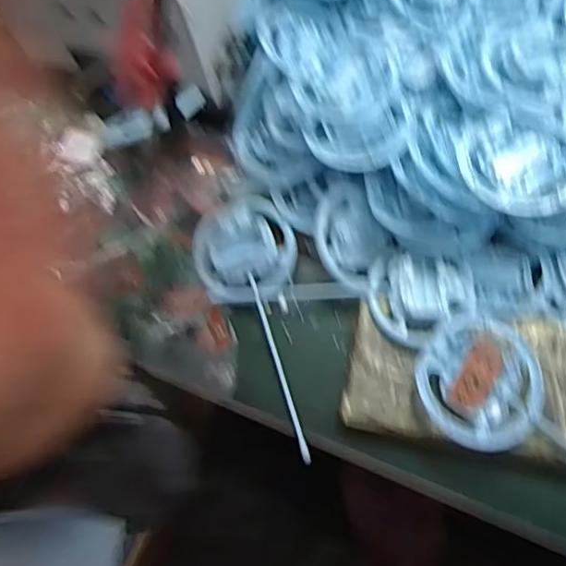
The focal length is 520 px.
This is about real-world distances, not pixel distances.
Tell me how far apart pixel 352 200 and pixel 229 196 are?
12.5 cm

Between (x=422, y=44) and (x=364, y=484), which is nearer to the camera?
(x=422, y=44)

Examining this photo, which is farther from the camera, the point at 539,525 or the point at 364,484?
the point at 364,484

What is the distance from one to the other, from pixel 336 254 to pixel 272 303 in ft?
0.27

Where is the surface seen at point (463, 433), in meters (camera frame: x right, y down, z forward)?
(0.148, 0.121, 0.440)

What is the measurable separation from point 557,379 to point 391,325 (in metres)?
0.15

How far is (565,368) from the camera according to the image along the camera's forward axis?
0.46 m

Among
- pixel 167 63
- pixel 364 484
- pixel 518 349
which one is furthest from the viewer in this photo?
pixel 364 484

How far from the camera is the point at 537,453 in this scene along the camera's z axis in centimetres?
44.5

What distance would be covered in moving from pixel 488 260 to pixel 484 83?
172mm

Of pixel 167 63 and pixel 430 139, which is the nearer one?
pixel 167 63

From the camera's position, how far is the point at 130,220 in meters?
0.48

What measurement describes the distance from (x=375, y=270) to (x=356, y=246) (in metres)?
0.03

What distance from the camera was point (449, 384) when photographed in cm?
45.1

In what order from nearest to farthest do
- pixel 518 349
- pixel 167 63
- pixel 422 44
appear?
1. pixel 167 63
2. pixel 518 349
3. pixel 422 44

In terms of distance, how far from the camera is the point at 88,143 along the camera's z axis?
50.5cm

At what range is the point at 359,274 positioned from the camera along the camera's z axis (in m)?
0.51

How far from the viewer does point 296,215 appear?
54.5 centimetres

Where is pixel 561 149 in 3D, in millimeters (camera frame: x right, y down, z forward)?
(245, -118, 432)

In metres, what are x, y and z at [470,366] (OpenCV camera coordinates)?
(0.161, 0.069, 0.452)

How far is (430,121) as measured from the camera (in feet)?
1.54

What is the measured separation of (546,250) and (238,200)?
1.021ft

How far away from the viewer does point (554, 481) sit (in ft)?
1.49
